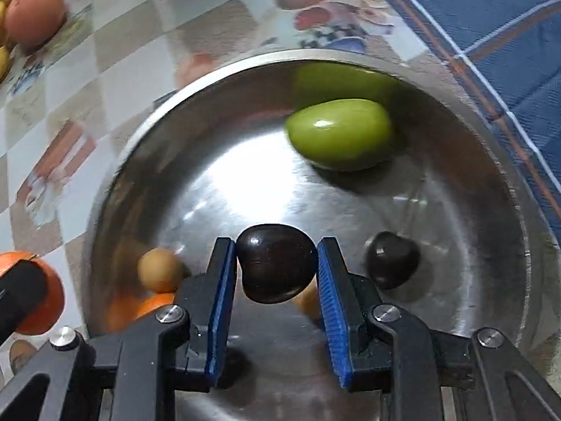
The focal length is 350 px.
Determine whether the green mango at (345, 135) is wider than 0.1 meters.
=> No.
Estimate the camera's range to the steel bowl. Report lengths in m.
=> 0.211
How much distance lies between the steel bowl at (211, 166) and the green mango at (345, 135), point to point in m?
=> 0.087
